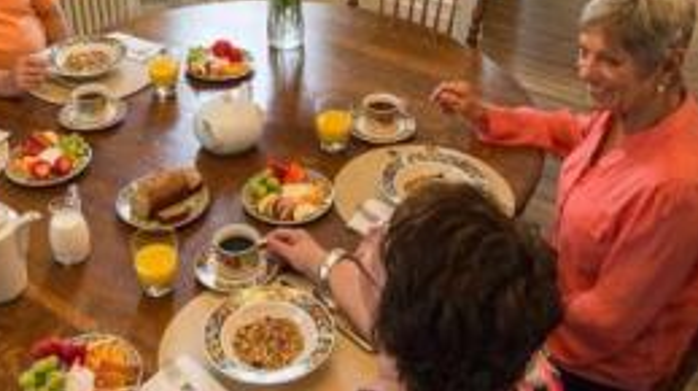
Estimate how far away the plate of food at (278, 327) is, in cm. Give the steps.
Edges: (204, 335), (337, 335)
Actual size: about 21.3 cm
Size in pixels = 337 - 204 = 133 px
Focal length: about 950 px
Depth = focal length * actual size / size in pixels = 950 * 21.3 / 133 = 152.1 cm
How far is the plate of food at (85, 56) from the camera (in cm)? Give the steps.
Edges: (47, 62), (124, 56)
Actual size: about 19.6 cm
Size in pixels = sqrt((124 - 47)^2 + (62 - 56)^2) = 77 px
Depth = focal length * actual size / size in pixels = 950 * 19.6 / 77 = 241.8 cm
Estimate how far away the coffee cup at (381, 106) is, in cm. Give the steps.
Edges: (361, 108), (406, 108)
Actual size: about 10.1 cm
Size in pixels = 406 - 361 = 45 px
Depth = focal length * actual size / size in pixels = 950 * 10.1 / 45 = 213.2 cm
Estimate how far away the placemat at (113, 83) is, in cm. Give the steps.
Edges: (28, 94), (145, 64)
Actual size: about 29.5 cm
Size in pixels = sqrt((145 - 28)^2 + (94 - 64)^2) = 121 px
Depth = focal length * actual size / size in pixels = 950 * 29.5 / 121 = 231.6 cm
